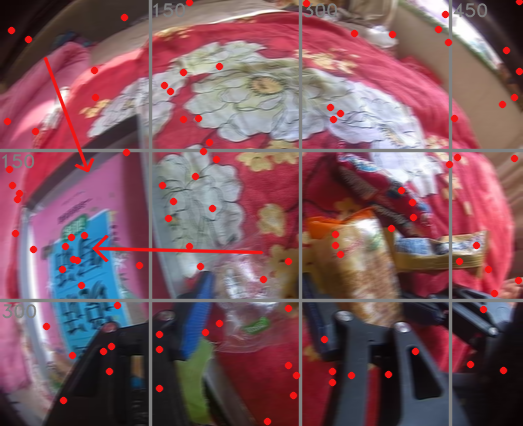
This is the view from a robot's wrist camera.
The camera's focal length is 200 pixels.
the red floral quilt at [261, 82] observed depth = 7 inches
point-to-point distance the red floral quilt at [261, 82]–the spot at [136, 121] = 6 inches
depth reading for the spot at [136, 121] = 6 inches
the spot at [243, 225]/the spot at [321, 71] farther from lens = The spot at [321, 71]
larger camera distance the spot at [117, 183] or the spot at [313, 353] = The spot at [117, 183]
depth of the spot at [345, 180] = 5 inches
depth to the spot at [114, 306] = 5 inches
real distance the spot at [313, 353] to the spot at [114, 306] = 6 inches
